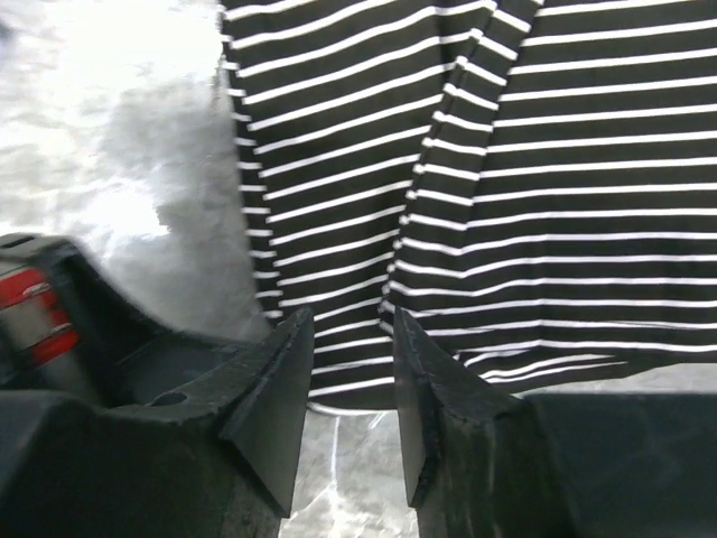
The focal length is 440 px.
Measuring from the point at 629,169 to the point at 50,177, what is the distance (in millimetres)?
248

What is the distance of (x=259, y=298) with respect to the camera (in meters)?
0.20

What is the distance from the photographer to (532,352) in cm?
20.1

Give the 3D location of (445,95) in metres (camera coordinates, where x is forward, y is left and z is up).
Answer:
(0.177, -0.031, 0.069)

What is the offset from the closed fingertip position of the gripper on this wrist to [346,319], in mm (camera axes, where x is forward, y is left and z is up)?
(54, 4, -6)

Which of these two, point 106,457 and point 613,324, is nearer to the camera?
point 106,457

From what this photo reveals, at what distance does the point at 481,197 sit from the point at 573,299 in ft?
0.20

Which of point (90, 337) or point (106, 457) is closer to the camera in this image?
point (106, 457)

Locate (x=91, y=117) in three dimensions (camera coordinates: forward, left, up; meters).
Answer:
(0.185, 0.117, 0.063)

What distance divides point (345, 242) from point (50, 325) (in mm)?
116

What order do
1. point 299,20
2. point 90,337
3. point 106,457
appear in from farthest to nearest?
point 299,20 > point 90,337 > point 106,457

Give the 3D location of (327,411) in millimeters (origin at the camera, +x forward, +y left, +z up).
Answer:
(217, 20, -72)

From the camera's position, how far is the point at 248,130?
0.600 feet

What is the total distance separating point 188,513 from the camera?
0.06m

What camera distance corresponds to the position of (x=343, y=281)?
196 millimetres

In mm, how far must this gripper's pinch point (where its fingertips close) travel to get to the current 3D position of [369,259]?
49

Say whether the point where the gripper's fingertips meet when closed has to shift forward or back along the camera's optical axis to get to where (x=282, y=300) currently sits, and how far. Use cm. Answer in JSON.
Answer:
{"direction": "forward", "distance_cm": 5.1}

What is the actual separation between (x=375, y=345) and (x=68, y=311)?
13.1cm

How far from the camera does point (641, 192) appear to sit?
18.1 centimetres

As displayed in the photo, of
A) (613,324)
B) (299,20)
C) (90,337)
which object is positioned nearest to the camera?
(90,337)

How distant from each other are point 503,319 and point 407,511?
120 millimetres

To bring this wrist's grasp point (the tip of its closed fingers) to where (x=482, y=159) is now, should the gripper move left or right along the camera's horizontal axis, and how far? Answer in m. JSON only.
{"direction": "right", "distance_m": 0.052}

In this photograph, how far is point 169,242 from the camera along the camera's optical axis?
0.20 m

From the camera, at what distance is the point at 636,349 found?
0.20m

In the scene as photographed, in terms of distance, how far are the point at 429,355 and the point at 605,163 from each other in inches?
5.14

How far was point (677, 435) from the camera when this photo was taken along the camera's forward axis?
0.03 m
